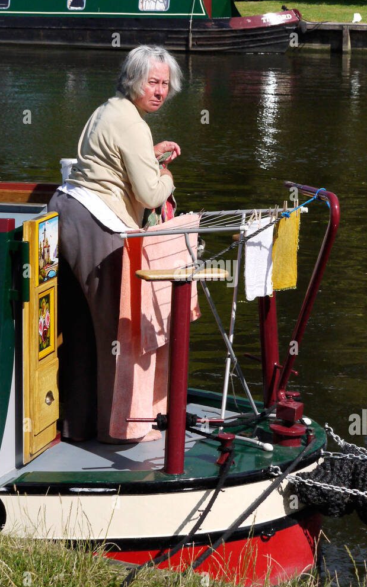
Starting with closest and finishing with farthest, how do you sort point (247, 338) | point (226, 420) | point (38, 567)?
point (38, 567) → point (226, 420) → point (247, 338)

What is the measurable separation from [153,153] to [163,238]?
0.38m

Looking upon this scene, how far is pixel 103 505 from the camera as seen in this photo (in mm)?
9017

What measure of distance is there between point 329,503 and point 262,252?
3.79 ft

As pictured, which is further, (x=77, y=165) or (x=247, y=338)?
(x=247, y=338)

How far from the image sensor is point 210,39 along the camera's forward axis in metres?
56.1

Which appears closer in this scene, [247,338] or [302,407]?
[302,407]

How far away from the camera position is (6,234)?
884 cm

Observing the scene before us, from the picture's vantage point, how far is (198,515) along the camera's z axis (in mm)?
9099

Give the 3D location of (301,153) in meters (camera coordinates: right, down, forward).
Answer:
(1.80, -2.13, 32.02)

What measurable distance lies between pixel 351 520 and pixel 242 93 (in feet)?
107

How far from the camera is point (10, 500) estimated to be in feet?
29.7

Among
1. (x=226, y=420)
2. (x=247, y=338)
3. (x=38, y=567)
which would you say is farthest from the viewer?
(x=247, y=338)

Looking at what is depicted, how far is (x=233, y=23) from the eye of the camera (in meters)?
55.9

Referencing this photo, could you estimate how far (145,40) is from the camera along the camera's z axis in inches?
2208

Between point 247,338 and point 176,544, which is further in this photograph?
point 247,338

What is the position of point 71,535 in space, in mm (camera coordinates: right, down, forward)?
(-483, 1046, 9081)

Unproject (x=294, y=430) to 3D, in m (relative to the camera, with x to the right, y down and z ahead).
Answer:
(0.52, 0.64, 9.81)

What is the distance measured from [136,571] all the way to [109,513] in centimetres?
68

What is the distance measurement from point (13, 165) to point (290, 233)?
20.0 metres

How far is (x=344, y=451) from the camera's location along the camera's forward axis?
1106 cm

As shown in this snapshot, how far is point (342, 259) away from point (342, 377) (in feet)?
19.6

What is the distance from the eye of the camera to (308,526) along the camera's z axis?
9.77 m
